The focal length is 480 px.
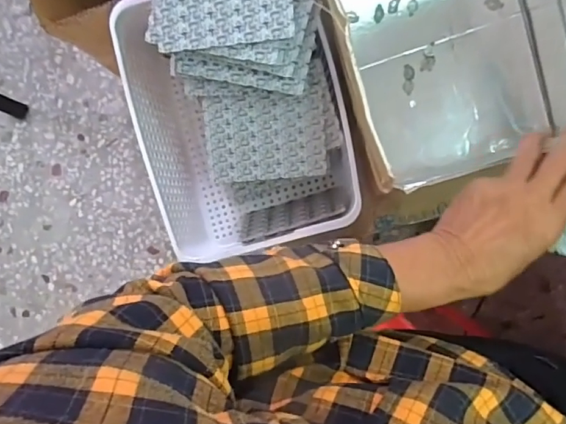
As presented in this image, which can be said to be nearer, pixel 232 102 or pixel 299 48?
pixel 299 48

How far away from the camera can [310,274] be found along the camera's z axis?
340 mm

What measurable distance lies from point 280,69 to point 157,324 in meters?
0.376

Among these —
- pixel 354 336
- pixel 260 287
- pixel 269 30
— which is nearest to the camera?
pixel 260 287

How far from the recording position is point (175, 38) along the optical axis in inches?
21.78

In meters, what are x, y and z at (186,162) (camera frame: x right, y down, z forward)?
(-0.149, -0.073, 0.762)

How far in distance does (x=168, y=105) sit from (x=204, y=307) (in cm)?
49.6

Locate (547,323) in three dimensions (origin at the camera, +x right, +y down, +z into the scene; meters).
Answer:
(0.533, 0.227, 0.944)

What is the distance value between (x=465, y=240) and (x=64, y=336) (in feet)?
0.955

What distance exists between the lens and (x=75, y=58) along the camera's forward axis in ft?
3.456

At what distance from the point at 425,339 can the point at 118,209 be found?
817 millimetres

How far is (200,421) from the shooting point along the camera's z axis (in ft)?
0.567

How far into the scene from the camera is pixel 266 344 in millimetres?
324

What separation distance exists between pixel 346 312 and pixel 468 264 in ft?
0.351

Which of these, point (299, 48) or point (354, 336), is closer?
point (354, 336)

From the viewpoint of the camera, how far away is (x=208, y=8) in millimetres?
552

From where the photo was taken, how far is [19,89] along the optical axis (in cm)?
106.9

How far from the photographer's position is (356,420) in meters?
0.288

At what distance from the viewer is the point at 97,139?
104.6 cm

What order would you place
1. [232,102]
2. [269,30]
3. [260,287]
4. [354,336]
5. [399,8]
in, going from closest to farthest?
[260,287] < [354,336] < [269,30] < [232,102] < [399,8]

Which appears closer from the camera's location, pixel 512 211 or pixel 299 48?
pixel 512 211

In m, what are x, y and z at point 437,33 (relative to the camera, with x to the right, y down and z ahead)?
(0.216, -0.244, 0.703)

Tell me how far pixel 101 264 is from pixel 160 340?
89.4 centimetres
